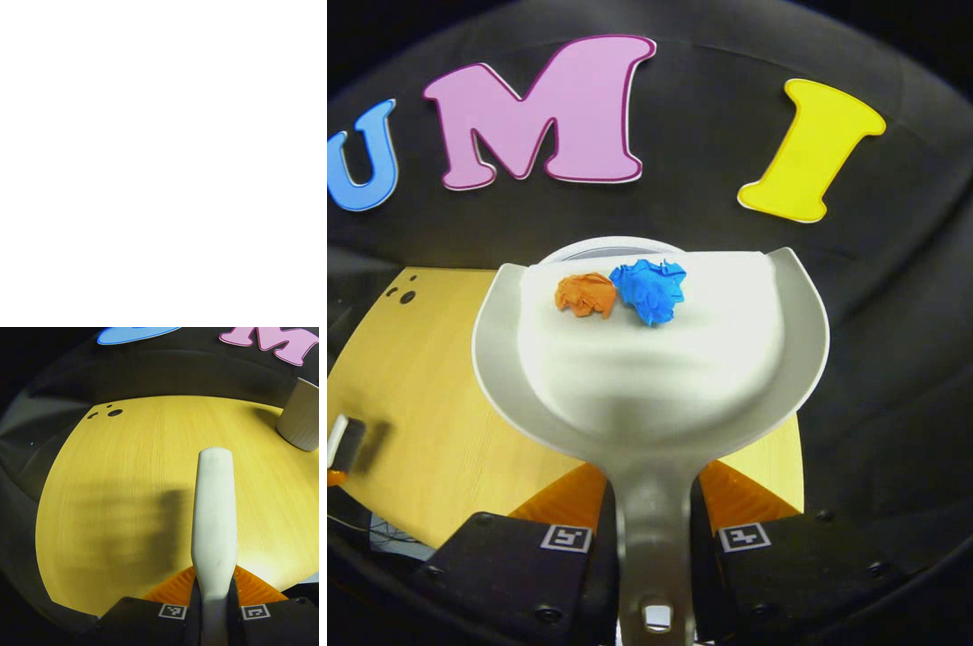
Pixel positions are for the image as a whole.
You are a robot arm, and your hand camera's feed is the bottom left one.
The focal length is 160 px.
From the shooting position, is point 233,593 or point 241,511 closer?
point 233,593

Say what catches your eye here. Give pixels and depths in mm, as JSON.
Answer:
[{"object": "bench", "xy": [120, 503], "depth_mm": 279}, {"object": "bin", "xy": [310, 422], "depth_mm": 231}, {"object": "broom", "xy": [214, 512], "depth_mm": 108}]

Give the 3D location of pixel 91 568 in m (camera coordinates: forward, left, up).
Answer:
(0.213, 0.129, -0.144)

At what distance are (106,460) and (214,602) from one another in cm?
35.2

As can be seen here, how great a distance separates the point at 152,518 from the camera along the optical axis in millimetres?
255

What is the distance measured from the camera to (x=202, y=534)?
10.3cm

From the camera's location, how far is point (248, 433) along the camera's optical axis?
37.7cm

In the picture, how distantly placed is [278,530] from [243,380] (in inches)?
23.92

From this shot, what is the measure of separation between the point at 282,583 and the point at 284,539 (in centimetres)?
9.6

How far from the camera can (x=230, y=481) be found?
0.125m

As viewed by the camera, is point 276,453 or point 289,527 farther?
point 276,453

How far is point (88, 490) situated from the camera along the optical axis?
30.3 centimetres

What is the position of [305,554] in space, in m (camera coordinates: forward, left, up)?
(0.167, -0.255, -0.146)

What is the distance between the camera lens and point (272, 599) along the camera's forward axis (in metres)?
0.052

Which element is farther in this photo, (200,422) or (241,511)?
(200,422)

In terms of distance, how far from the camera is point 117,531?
0.813ft

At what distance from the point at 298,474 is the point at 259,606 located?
0.391 m

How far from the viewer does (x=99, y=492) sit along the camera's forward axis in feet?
0.977
